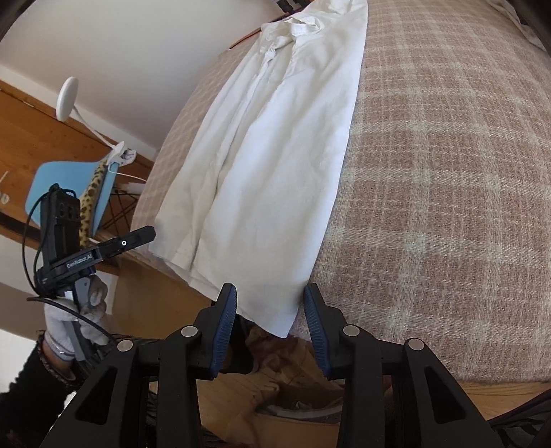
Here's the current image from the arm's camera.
| the shirt @ column 271, row 151 camera range | 0.171 metres |
| camera depth of point column 234, row 239 | 0.163 metres |
| depth of point column 289, row 116 | 0.174 metres |
| point column 246, row 287-point column 424, row 311 closer to camera | Point column 424, row 311 |
| the shirt @ column 271, row 151 to point column 246, row 287 dist | 0.106 metres |
| 3D dist point column 368, row 199 to point column 424, row 311 | 0.075 metres |
| shallower of point column 375, row 133 and point column 440, row 189 | Point column 440, row 189 |
| point column 368, row 199 depth estimate | 0.127 metres |
